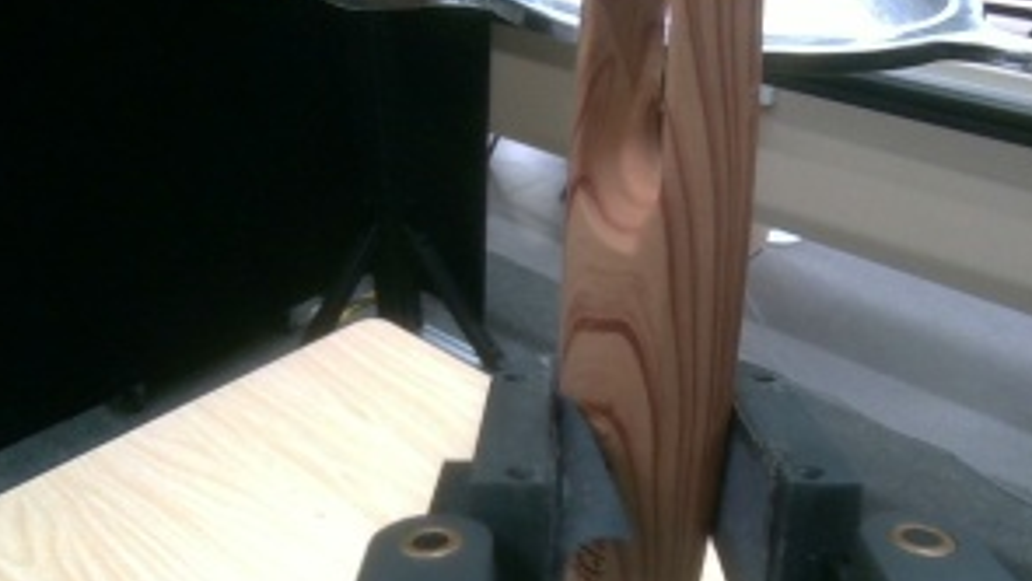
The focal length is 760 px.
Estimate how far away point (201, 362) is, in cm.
146.0
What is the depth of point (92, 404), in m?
1.294
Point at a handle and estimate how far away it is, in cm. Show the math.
Position in the image: (655, 299)
Endpoints: (561, 333), (735, 345)
Apparent size = sqrt((735 - 561)^2 + (345 - 333)^2) = 174 px
Actual size: about 2.0 cm
Distance from the camera = focal length * actual size / apparent size = 760 * 2.0 / 174 = 8.7 cm
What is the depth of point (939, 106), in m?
1.077
